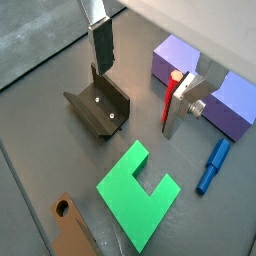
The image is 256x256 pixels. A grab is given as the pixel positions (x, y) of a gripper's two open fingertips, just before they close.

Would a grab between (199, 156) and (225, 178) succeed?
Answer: Yes

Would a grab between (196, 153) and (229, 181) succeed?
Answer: Yes

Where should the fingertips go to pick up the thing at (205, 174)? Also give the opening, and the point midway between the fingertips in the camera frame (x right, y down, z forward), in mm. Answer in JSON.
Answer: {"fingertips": [[201, 158], [222, 177]], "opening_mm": 44, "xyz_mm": [166, 58, 298]}

